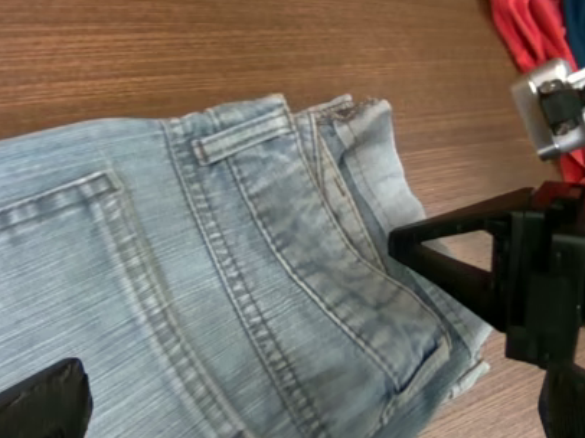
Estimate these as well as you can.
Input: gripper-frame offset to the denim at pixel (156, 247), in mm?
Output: left by 81 millimeters; down by 45 millimeters; forward by 134 millimeters
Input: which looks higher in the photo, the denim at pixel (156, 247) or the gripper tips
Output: the denim at pixel (156, 247)
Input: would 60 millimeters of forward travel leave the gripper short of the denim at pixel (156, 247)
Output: yes
